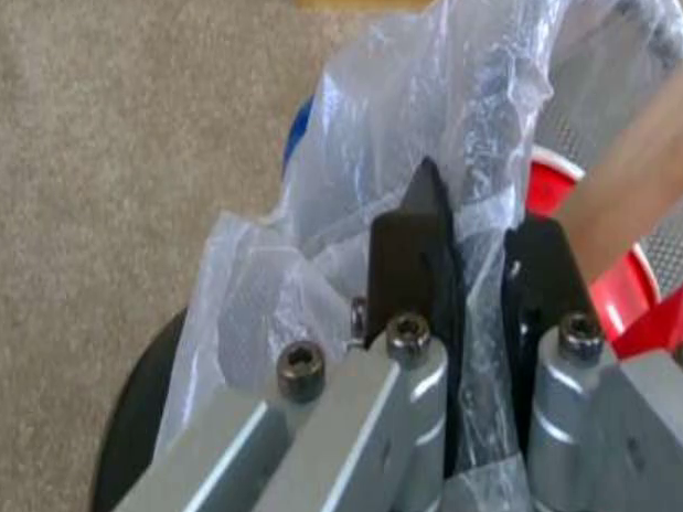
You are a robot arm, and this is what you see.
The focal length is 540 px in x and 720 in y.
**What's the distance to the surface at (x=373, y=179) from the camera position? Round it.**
It's 0.15 m away.

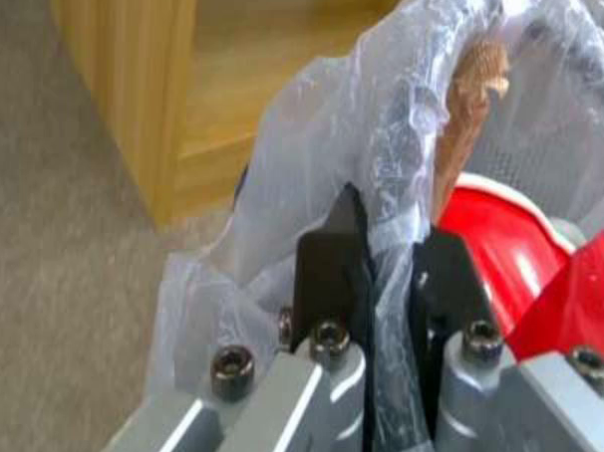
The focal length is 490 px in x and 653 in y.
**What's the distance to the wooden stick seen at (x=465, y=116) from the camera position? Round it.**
It's 0.15 m away.

